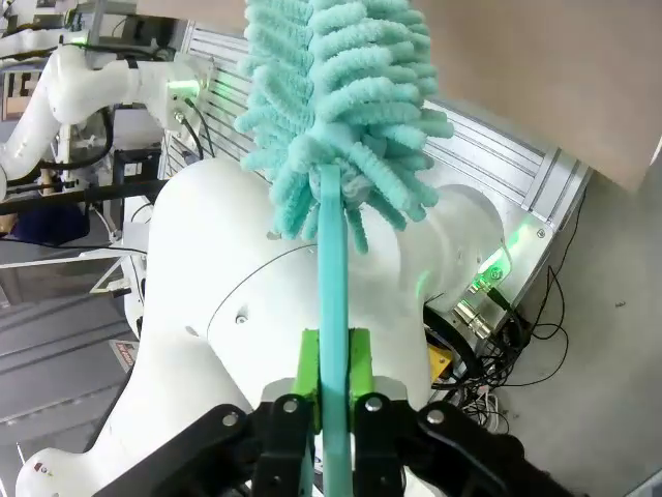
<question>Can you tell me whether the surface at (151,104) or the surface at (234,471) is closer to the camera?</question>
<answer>the surface at (234,471)</answer>
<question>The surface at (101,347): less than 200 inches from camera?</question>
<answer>yes</answer>
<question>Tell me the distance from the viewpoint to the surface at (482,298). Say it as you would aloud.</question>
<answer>nineteen inches</answer>
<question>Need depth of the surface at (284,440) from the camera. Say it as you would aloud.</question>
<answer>three inches</answer>
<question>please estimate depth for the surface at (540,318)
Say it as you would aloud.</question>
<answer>forty-one inches</answer>
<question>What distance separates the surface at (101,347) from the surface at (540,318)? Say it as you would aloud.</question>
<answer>one hundred thirty-three inches</answer>
